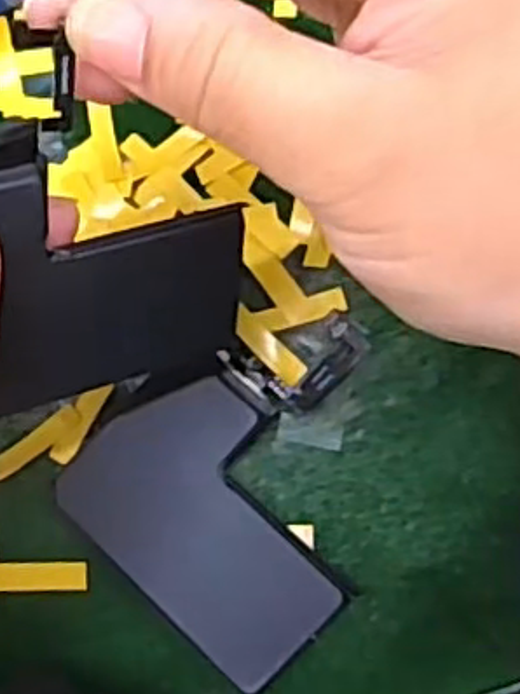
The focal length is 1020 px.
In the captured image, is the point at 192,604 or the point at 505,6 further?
the point at 192,604

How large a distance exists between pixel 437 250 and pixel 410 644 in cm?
13.9

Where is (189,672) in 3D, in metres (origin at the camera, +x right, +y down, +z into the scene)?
(-0.019, 0.087, 0.266)

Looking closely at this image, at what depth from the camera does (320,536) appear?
27.4cm

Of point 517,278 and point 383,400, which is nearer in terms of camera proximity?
point 517,278

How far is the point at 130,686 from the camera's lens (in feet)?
0.869

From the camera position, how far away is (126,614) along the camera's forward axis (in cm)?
27.1

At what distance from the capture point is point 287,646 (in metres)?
0.253

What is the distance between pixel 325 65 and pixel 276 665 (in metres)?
0.154

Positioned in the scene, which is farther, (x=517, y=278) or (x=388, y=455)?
(x=388, y=455)

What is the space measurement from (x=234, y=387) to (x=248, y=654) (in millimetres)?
68

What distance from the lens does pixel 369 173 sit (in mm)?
159

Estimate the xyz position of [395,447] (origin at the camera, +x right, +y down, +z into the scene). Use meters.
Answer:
(0.035, 0.027, 0.276)

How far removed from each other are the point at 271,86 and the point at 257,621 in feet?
0.471

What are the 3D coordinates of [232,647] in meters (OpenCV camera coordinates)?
(-0.007, 0.076, 0.254)

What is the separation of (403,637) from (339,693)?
2.2 cm

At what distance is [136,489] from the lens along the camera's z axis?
0.261 m

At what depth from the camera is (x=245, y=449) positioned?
0.279m

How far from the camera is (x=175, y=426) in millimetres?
263

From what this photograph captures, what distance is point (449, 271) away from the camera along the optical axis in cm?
16.4

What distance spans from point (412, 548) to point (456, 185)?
13.7 cm
